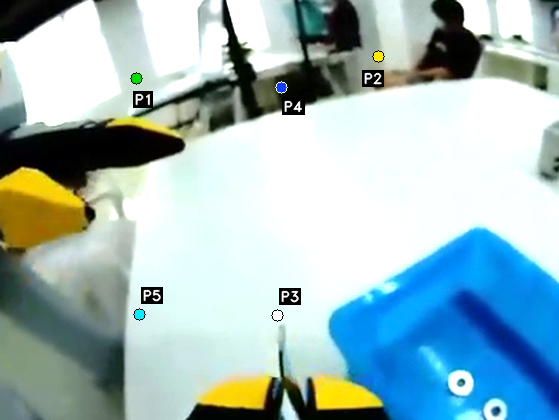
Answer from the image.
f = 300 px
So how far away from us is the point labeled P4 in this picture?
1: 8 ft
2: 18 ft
1

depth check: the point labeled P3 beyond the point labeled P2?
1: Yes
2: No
2

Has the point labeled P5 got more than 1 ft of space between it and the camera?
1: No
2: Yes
1

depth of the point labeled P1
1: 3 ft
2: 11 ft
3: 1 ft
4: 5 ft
2

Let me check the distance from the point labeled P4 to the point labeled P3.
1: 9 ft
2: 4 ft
1

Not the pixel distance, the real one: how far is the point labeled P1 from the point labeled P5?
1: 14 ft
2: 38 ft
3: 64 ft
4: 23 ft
1

